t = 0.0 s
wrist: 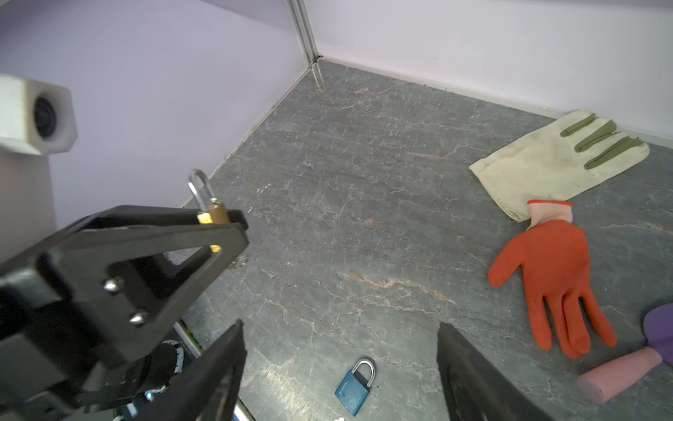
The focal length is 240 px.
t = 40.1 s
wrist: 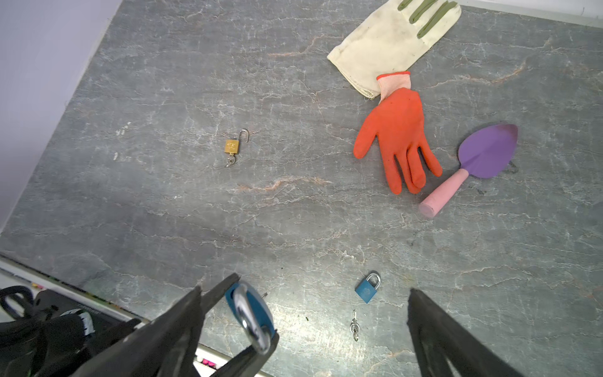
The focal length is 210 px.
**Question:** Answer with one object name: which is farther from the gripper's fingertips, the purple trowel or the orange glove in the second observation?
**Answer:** the purple trowel

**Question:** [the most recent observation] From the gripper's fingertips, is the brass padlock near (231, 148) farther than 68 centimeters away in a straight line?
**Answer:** no

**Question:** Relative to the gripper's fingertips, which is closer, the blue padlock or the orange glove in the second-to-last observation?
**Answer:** the blue padlock

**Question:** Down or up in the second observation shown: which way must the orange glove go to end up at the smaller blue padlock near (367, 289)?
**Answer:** down

